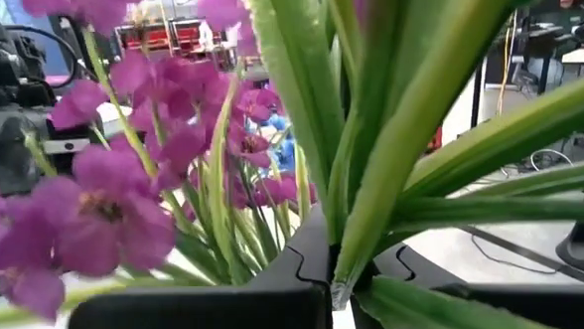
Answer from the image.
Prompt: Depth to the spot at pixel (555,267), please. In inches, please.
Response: 59.4 inches

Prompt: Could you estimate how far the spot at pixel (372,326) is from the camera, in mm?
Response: 68 millimetres

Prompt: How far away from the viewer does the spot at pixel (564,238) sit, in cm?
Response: 169.6 centimetres

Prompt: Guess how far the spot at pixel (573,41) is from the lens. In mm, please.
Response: 2316 millimetres

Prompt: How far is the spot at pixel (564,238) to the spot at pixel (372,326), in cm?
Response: 224.1 centimetres

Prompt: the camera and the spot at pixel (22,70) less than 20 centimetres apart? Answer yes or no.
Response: No

